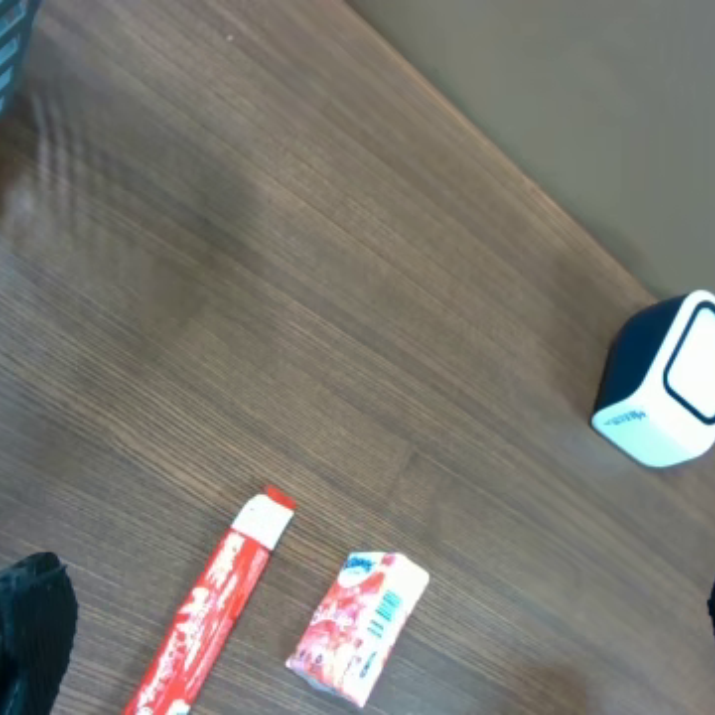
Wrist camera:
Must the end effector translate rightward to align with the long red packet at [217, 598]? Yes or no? No.
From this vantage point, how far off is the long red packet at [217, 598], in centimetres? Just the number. 33.2
